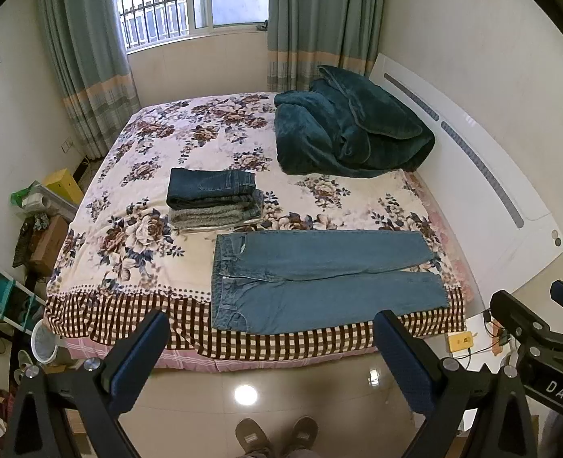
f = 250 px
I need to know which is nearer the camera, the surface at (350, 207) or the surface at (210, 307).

surface at (210, 307)

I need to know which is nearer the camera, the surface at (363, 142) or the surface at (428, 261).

surface at (428, 261)

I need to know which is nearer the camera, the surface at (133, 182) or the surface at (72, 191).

surface at (133, 182)

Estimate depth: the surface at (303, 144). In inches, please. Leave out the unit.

42.6

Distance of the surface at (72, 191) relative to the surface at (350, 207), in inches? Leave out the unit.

80.4

